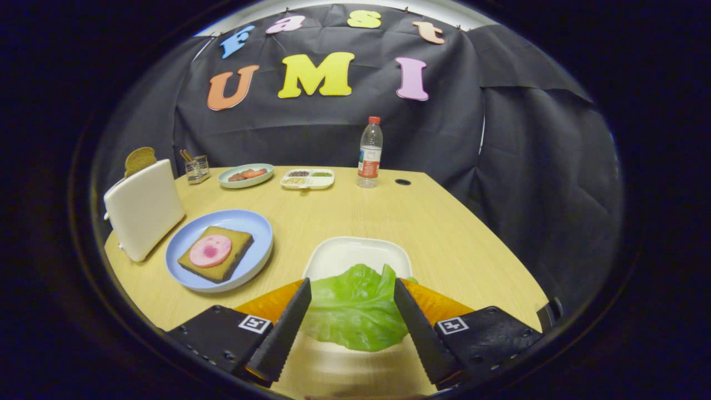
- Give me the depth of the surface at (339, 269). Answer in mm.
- 231 mm
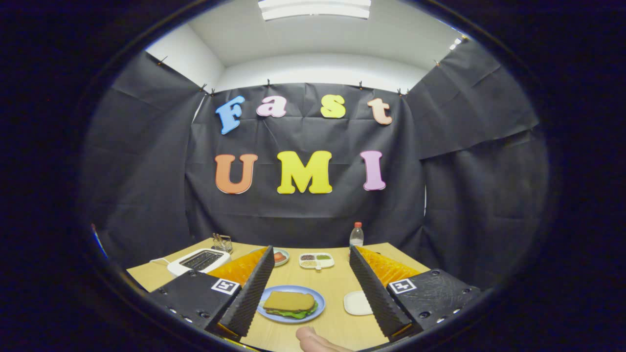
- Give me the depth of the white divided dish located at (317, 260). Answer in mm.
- 647 mm
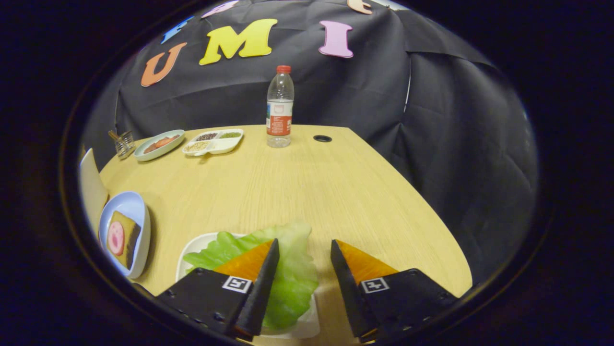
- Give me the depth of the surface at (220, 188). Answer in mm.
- 230 mm
